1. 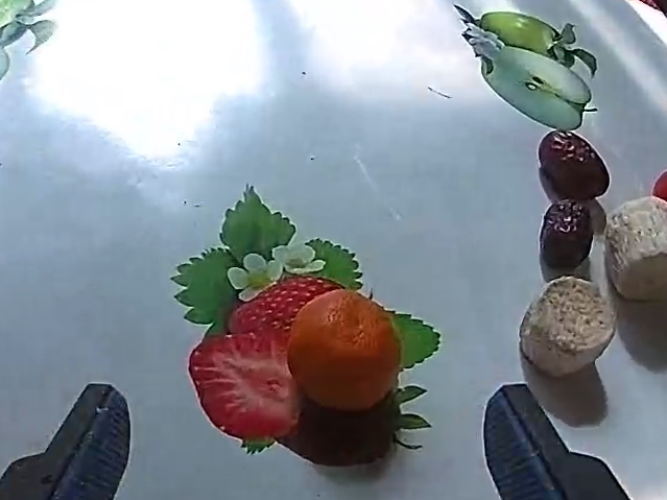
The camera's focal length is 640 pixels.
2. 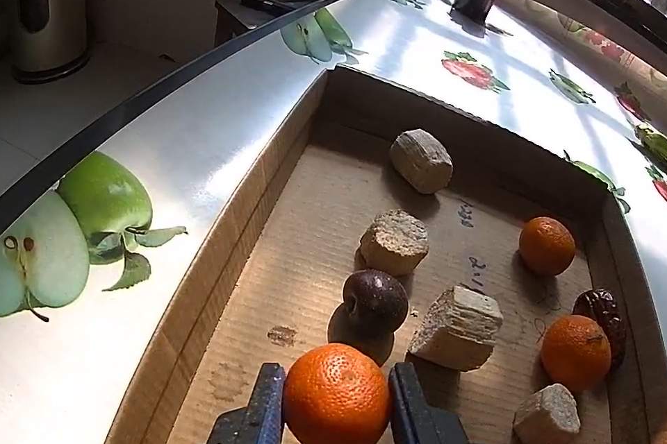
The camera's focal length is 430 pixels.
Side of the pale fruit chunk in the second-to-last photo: right.
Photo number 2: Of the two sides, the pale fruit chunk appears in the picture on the right.
